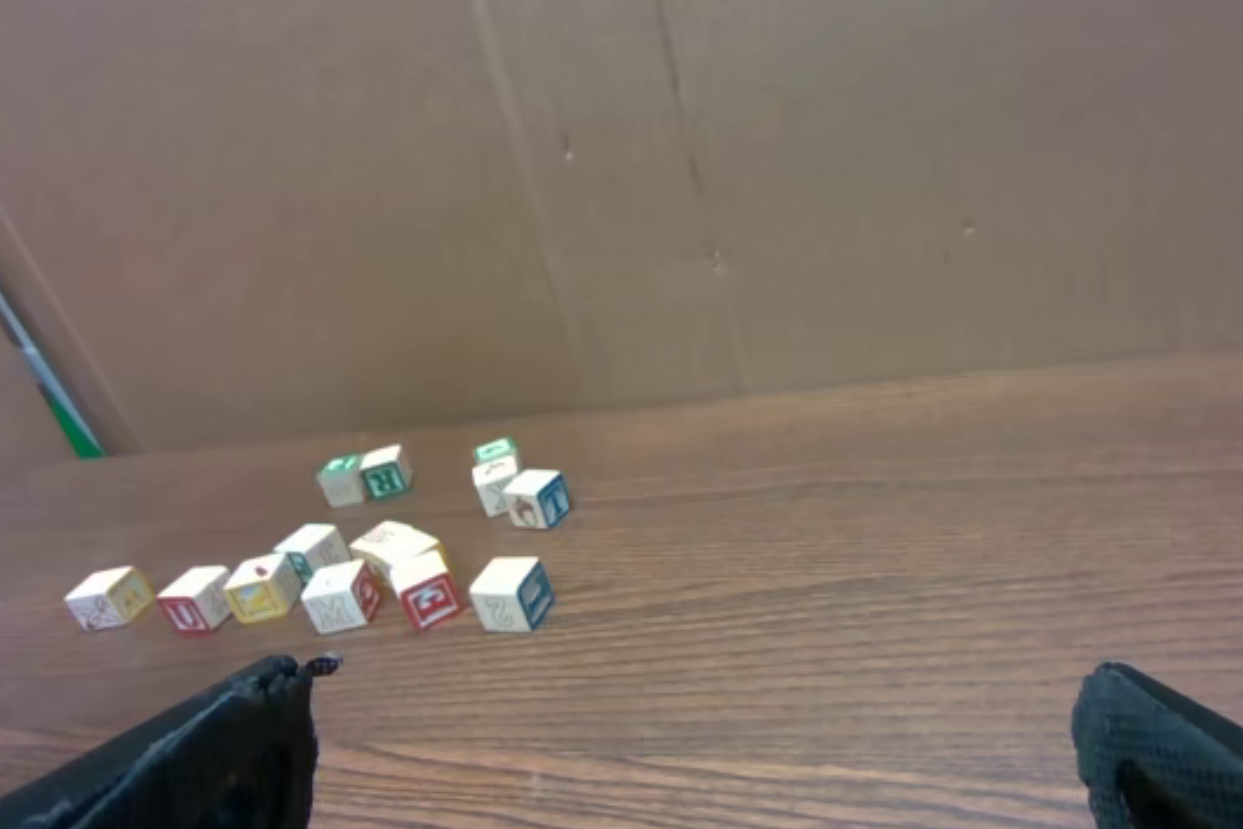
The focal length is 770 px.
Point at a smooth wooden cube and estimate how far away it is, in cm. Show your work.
Location: (261, 590)
Opposite edges: (226, 598), (296, 580)
Apparent span = √((296 - 226)² + (598 - 580)²) = 72 px
True span ≈ 4.5 cm
Distance from the camera = focal length · true span / apparent span = 770 · 4.5 / 72 = 48.1 cm
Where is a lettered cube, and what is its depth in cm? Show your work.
Location: (193, 602)
Opposite edges: (193, 569), (193, 635)
Apparent span = 635 - 569 = 66 px
True span ≈ 4.2 cm
Distance from the camera = focal length · true span / apparent span = 770 · 4.2 / 66 = 49.0 cm
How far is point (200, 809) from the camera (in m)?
0.075
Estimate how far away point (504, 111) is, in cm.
59.9
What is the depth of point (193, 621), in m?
0.485
